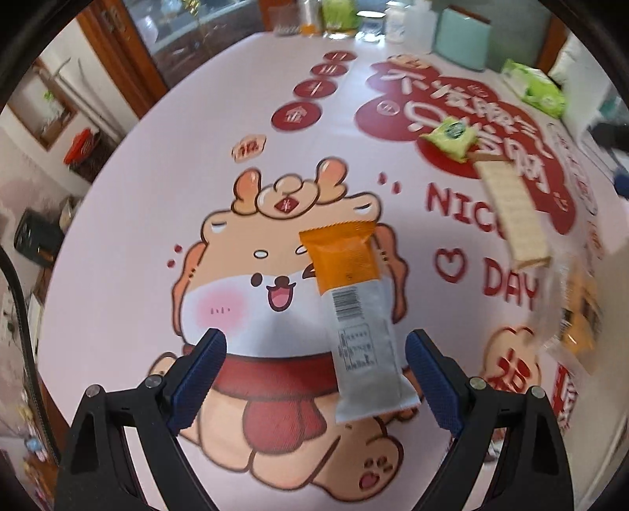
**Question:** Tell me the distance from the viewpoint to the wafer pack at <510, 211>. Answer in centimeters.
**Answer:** 15.2cm.

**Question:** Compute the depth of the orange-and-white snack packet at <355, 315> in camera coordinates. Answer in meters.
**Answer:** 0.131m.

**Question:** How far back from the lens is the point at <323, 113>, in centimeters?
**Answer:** 21.8cm.

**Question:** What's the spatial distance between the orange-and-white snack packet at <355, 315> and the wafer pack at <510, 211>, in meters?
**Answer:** 0.165m.

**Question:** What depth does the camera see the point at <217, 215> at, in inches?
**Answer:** 7.3in.

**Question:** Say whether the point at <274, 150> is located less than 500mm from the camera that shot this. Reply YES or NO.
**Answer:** YES.

